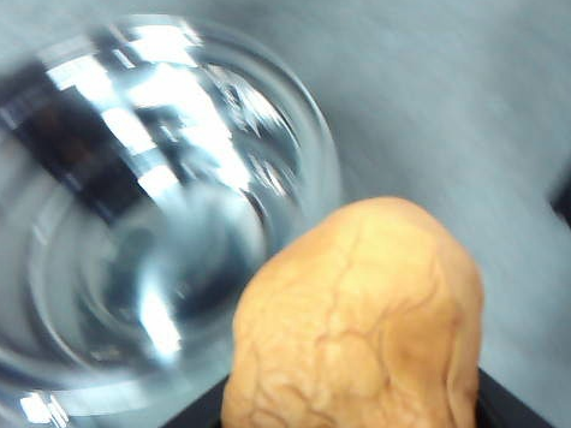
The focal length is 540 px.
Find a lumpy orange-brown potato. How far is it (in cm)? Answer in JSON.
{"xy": [358, 375], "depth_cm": 8.7}
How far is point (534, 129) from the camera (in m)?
0.456
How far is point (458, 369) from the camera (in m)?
0.093
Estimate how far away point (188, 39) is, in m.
0.332
